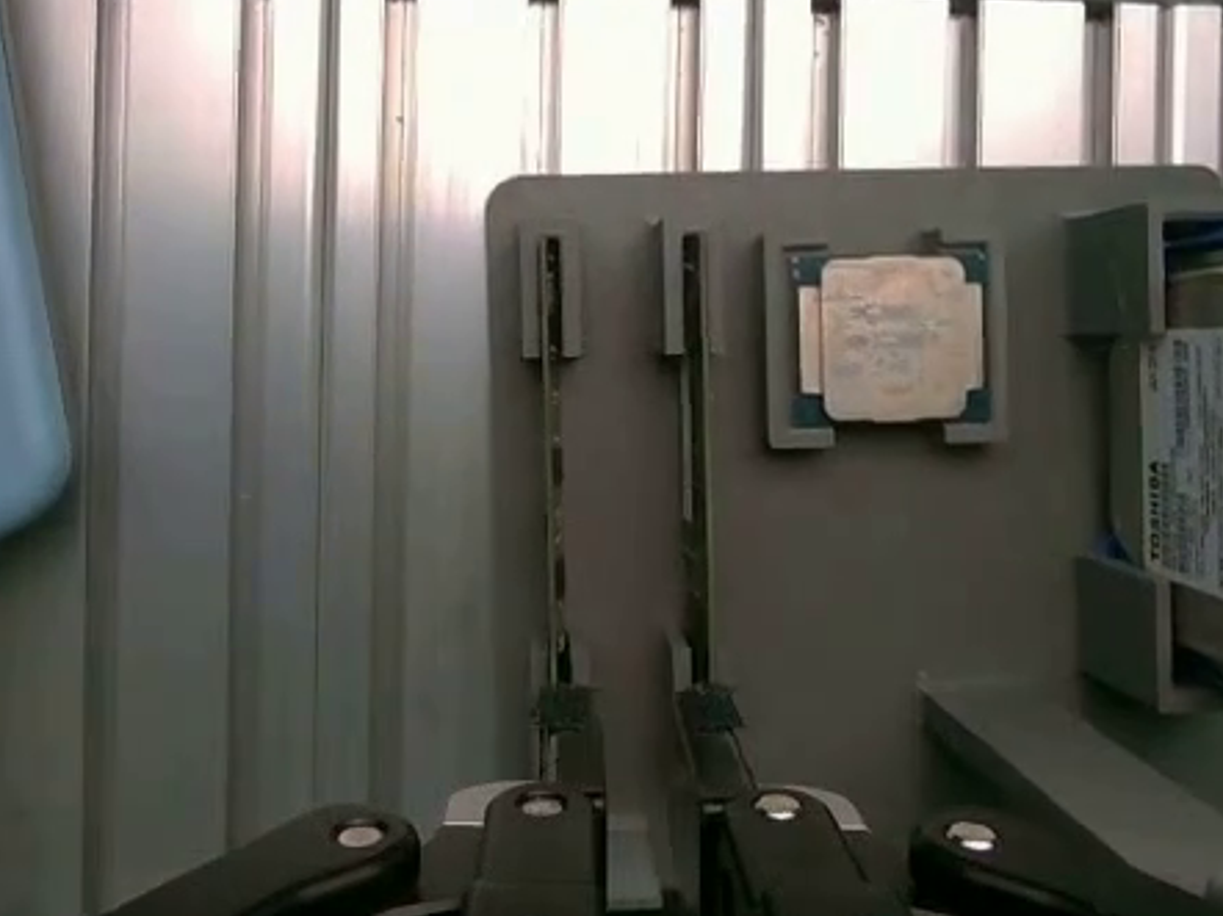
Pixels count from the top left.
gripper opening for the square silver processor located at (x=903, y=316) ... 48 mm
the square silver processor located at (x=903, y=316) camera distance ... 285 mm
